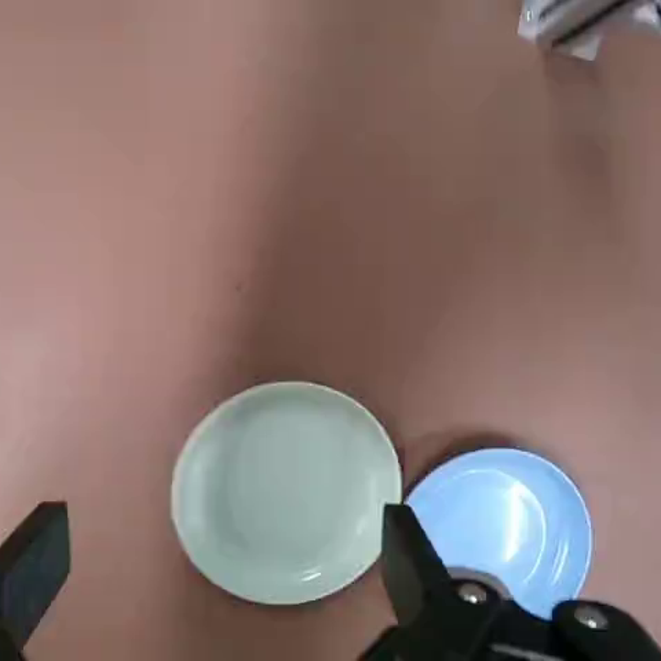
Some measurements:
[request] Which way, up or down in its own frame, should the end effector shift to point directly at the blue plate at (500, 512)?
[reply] down
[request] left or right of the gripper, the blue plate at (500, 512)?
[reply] right
